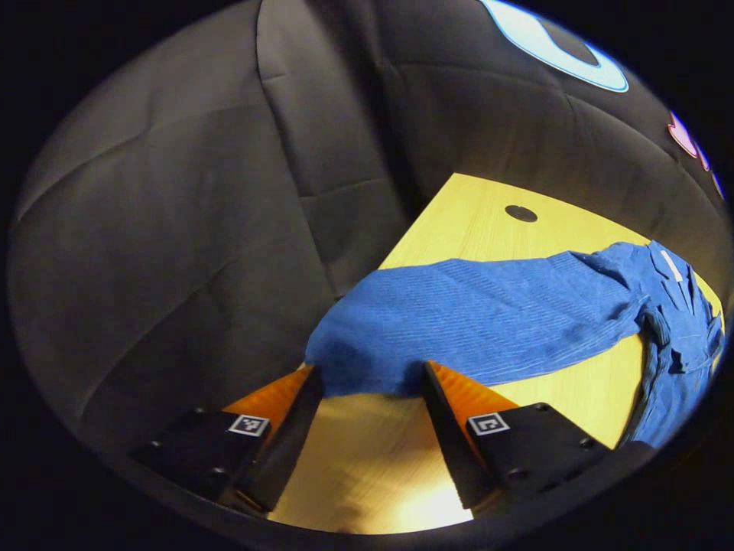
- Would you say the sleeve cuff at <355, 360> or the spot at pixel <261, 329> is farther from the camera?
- The spot at pixel <261, 329>.
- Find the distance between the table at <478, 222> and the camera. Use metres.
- 0.340 m.
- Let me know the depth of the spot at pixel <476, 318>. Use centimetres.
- 20.2 cm.
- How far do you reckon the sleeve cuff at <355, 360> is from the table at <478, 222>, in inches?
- 11.6 in.
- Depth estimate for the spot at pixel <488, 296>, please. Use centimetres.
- 22.1 cm.
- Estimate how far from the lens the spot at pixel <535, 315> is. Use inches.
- 7.7 in.
